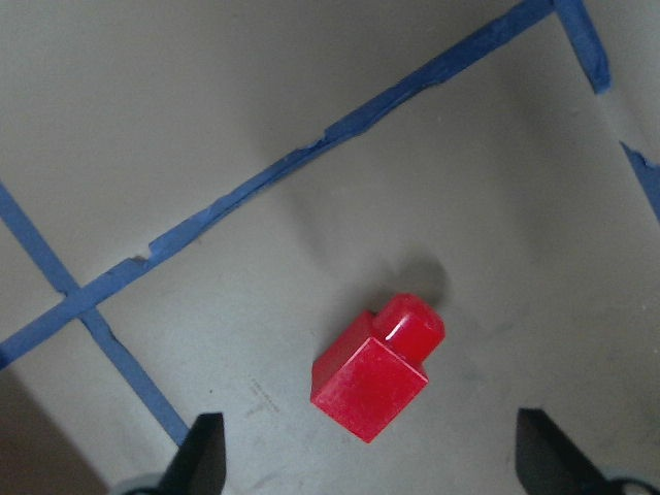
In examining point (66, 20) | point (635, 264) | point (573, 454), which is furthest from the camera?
point (635, 264)

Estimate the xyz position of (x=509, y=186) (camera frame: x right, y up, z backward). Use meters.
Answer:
(0.075, 0.026, -0.201)

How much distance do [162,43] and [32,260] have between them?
10.8 centimetres

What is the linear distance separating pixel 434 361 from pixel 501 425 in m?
0.047

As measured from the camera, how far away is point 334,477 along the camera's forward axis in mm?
232

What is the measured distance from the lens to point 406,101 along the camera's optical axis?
194 millimetres

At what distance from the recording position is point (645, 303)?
0.213 metres

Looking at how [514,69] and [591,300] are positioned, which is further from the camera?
[591,300]

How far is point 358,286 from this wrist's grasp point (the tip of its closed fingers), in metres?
0.065

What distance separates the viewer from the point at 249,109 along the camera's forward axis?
7.66 inches

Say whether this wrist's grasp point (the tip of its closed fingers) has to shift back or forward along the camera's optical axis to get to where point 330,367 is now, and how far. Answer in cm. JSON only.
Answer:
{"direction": "forward", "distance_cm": 3.6}

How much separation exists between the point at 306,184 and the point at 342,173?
1.6cm

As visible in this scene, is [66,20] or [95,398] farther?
[95,398]

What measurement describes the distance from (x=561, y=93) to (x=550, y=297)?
8.7cm

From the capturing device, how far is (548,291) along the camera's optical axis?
0.211 m

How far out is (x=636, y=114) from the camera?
195 millimetres

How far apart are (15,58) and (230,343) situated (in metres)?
0.146

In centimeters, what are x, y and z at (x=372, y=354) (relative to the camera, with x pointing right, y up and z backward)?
(1.6, -4.1, -18.4)

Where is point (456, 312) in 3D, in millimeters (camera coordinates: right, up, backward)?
(55, -29, -213)

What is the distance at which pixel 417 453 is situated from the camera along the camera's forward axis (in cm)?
22.9

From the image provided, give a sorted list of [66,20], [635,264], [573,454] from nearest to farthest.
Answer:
[573,454] → [66,20] → [635,264]

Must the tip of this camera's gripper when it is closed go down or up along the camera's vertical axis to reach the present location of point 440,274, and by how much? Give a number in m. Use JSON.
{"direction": "up", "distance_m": 0.046}

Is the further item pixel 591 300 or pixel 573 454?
pixel 591 300

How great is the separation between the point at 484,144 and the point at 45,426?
0.777 feet

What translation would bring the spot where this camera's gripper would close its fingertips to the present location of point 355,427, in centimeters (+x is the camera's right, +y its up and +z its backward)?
(-0.3, -1.4, -3.1)

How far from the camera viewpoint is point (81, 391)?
0.727 ft

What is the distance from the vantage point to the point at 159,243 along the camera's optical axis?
206mm
